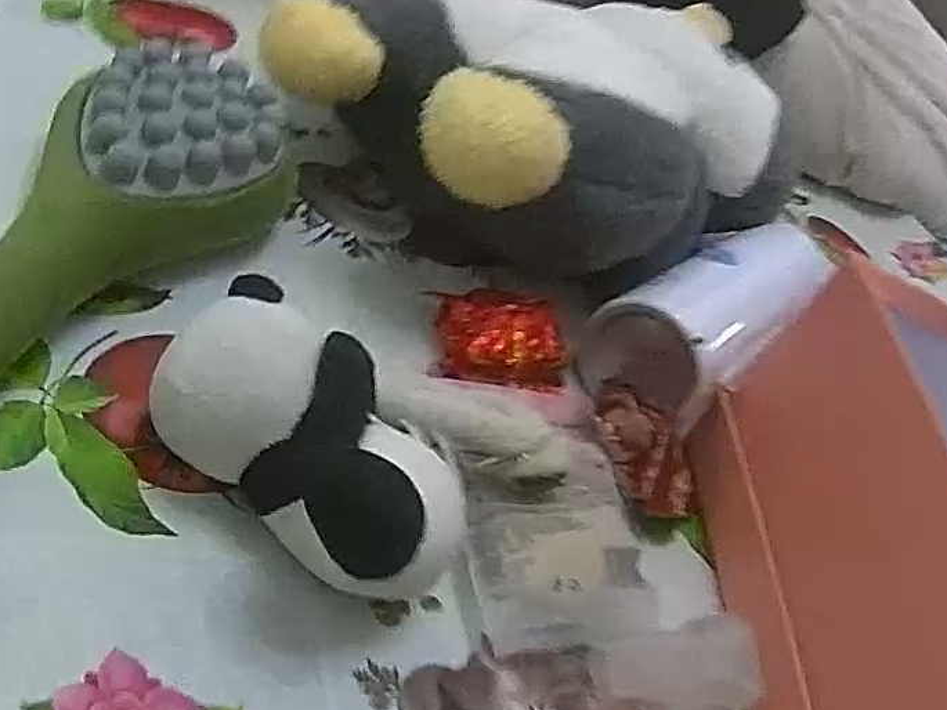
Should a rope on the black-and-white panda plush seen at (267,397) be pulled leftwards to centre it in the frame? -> No.
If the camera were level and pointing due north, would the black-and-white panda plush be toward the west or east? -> West.
